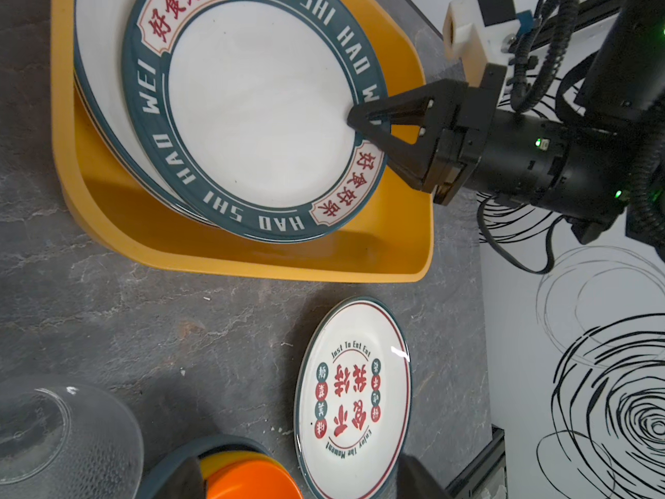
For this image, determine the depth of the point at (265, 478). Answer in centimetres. 20.6 centimetres
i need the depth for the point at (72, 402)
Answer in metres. 0.182 metres
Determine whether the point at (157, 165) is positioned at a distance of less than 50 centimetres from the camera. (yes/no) yes
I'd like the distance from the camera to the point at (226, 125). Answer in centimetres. 24.8 centimetres
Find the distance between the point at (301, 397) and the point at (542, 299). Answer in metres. 0.591 metres
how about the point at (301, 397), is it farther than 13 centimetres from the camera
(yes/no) yes
